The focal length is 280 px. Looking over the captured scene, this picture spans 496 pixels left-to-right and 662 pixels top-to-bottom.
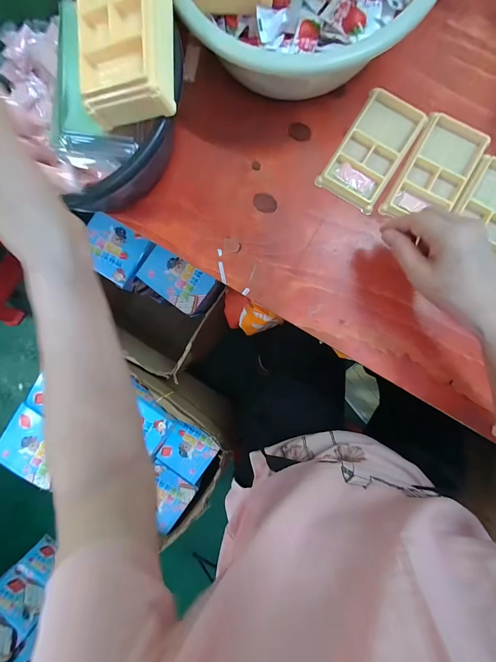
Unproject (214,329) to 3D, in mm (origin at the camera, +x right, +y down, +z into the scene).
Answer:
(-107, -5, 894)

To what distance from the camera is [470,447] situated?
50.8 centimetres

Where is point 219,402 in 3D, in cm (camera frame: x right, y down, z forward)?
(-9.4, 24.0, 95.4)

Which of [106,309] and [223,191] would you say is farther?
[223,191]

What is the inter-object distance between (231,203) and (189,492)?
2.458 feet

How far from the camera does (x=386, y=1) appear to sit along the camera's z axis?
0.950ft

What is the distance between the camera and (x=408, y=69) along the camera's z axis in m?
0.356

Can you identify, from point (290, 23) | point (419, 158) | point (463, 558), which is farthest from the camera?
point (419, 158)

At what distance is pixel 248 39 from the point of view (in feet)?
1.051

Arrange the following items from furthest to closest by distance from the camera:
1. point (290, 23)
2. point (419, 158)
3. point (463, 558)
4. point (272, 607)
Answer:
point (419, 158) → point (290, 23) → point (463, 558) → point (272, 607)

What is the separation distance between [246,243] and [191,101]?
0.200m

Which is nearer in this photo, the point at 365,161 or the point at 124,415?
the point at 124,415

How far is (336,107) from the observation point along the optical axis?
0.362 metres

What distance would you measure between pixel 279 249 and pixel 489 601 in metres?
0.361

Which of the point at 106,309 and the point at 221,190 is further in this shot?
the point at 221,190

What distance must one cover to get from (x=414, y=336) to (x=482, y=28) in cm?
38.8

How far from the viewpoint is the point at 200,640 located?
17.0 cm

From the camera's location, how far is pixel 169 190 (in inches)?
15.01

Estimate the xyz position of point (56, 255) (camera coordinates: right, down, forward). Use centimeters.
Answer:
(-14.2, -5.6, 21.0)

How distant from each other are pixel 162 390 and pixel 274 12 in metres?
0.691

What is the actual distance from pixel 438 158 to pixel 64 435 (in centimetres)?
51.9

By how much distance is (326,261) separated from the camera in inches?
14.27

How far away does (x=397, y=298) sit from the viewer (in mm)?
359
